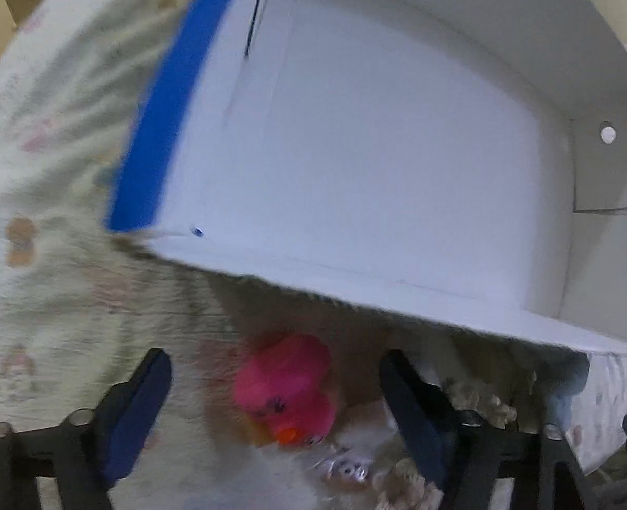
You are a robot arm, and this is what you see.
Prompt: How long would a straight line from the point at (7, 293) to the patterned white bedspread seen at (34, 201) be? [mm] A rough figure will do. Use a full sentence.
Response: A straight line from the point at (7, 293) to the patterned white bedspread seen at (34, 201) would be 50 mm long.

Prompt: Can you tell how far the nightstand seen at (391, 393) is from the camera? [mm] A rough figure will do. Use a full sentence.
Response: I don't see the nightstand anywhere in the frame.

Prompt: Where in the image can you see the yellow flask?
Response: I don't see a yellow flask.

